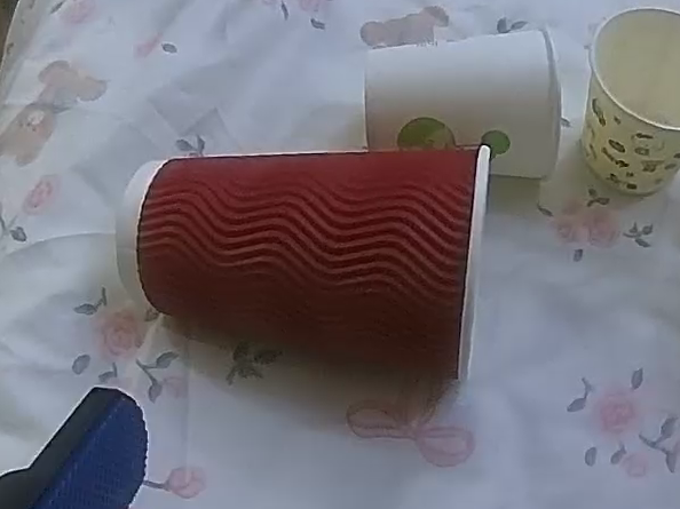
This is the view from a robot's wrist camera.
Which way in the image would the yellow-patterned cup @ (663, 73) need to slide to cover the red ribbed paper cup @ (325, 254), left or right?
Left
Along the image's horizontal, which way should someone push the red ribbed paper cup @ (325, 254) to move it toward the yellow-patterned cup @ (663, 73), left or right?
Right
